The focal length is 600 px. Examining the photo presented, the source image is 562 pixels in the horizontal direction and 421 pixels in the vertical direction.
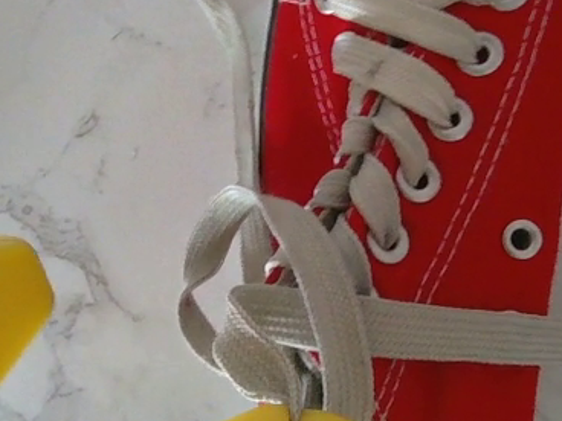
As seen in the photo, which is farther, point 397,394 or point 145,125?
point 145,125

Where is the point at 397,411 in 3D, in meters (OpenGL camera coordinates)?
(0.024, -0.042, -0.124)

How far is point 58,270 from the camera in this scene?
234 mm

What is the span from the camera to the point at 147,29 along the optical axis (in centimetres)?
22.5

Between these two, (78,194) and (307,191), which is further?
(78,194)

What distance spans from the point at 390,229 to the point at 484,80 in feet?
0.125

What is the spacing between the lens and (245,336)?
117mm

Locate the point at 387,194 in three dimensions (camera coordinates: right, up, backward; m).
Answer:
(0.023, 0.003, -0.128)

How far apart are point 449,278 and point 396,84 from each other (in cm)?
4.3

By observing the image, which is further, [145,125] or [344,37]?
[145,125]

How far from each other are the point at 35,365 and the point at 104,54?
0.124 m

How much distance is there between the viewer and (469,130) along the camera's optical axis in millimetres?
128

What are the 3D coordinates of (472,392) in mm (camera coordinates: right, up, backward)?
(40, -38, -125)

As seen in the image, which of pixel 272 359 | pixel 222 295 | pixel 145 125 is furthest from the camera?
pixel 145 125

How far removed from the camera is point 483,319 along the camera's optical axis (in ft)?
0.401

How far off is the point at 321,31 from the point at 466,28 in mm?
37

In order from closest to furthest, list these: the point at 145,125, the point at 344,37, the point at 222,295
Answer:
the point at 344,37
the point at 222,295
the point at 145,125

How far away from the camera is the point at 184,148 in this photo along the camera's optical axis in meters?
0.212

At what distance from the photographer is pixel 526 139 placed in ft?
0.414

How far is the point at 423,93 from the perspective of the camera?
0.421ft

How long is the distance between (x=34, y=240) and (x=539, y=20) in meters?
0.200

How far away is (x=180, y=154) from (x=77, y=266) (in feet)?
0.202

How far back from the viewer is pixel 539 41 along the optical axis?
0.413 feet
